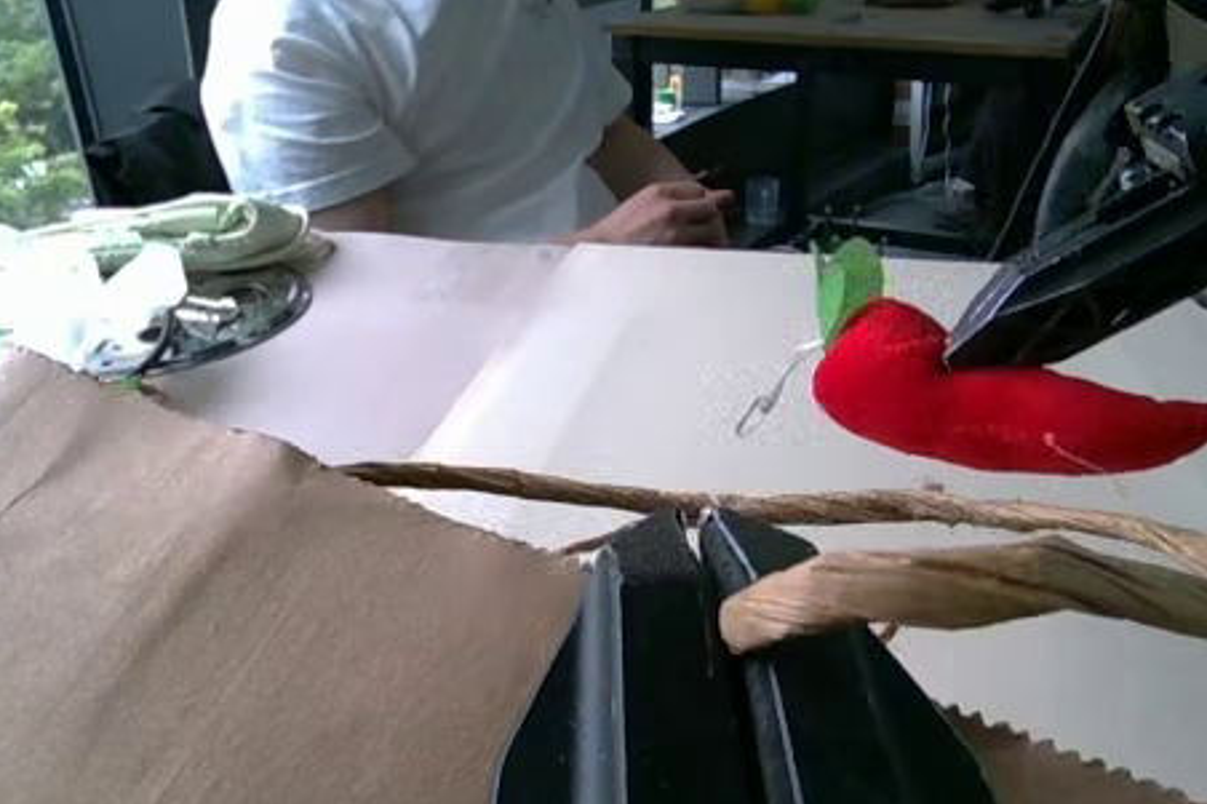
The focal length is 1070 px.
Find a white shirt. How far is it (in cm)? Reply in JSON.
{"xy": [417, 60], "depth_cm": 88.9}
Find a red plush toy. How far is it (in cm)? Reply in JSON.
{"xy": [887, 388], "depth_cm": 24.7}
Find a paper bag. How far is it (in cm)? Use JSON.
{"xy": [140, 703], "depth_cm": 10.9}
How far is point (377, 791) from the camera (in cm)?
10.1
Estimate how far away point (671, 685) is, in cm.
6.9
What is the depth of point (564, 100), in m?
0.962
